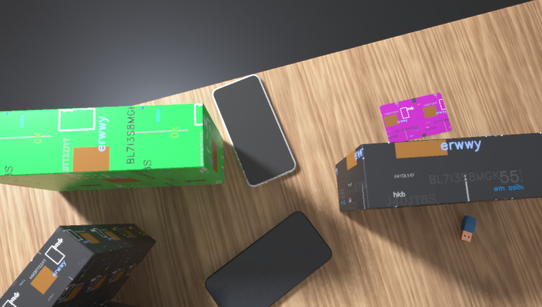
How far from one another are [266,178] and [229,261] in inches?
4.44

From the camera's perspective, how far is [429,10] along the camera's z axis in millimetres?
1479

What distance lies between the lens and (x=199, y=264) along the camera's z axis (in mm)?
510

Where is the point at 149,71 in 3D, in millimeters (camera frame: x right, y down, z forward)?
(-430, -288, 1432)

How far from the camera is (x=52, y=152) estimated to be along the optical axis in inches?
14.10

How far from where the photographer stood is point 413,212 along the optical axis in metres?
0.523

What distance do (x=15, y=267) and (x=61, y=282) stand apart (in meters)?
0.241

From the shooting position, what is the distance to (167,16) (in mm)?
1467

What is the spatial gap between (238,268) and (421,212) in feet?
0.801

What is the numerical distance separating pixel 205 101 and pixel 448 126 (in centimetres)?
32.6

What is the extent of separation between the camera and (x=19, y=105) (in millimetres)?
1409

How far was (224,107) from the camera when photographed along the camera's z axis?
0.534 m

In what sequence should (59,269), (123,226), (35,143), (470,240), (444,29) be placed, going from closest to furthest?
(59,269) < (35,143) < (123,226) < (470,240) < (444,29)

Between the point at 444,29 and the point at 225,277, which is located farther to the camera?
the point at 444,29

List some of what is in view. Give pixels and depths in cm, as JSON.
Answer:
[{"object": "phone", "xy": [254, 130], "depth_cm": 53.0}, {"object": "card", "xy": [415, 118], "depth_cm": 54.2}, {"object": "box", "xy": [80, 267], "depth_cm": 32.7}]

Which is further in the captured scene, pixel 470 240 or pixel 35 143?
pixel 470 240

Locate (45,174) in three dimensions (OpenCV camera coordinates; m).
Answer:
(-0.201, 0.019, 0.360)

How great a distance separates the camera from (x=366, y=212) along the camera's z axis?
0.522 meters
